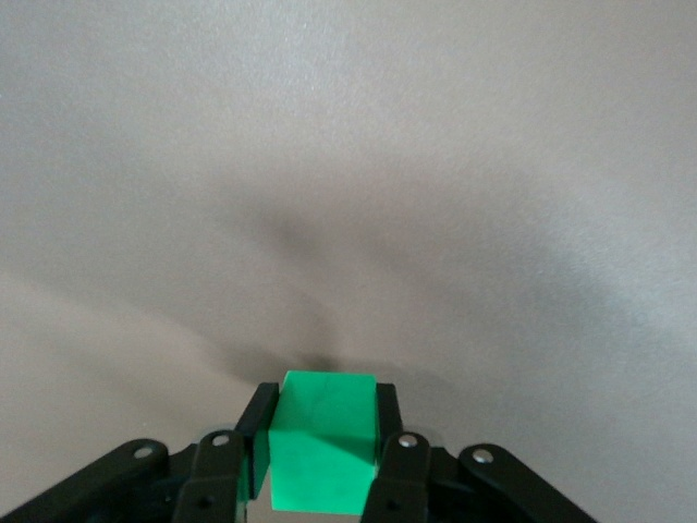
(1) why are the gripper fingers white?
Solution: They aren't white, they're black.
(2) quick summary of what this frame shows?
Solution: A black two-finger gripper is holding a green block over a plain, light greyish surface with soft shadows on it.
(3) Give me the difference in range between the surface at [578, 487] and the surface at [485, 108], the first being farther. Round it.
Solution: 4 centimeters
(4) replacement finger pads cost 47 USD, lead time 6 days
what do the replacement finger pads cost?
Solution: 47 USD
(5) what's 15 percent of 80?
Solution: 15 percent of 80 is 12.
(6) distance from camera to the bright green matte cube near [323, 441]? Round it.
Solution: 13 centimeters
